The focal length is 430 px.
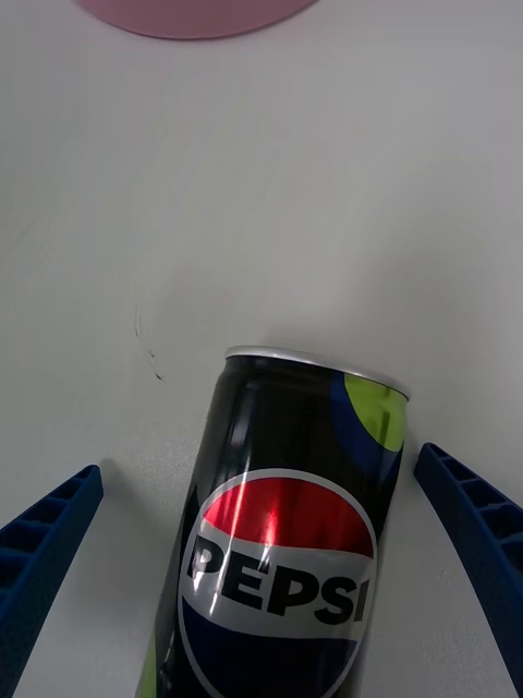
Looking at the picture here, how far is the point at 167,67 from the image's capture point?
6.97 inches

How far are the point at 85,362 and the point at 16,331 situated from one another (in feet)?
0.097

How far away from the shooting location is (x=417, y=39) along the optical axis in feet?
0.569

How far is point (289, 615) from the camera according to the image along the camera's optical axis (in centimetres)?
8.5

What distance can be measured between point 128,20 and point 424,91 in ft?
0.408

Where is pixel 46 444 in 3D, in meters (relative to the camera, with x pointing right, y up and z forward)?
(-0.073, -0.032, 0.147)

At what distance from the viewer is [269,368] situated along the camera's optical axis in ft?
0.326

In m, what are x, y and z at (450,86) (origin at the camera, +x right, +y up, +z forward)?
(0.077, 0.106, 0.168)

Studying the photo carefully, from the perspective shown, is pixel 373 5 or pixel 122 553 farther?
pixel 373 5

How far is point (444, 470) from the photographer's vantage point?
119 millimetres

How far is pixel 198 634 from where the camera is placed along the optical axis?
88 millimetres

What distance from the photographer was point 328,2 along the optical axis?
0.590ft

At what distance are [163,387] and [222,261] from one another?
0.050 m

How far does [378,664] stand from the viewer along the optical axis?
0.419 ft

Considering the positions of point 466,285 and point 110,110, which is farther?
point 110,110

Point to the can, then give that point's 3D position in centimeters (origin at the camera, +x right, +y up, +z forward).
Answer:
(283, 534), at (0.6, -3.8, 8.9)

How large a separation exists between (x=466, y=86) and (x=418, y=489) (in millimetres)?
156
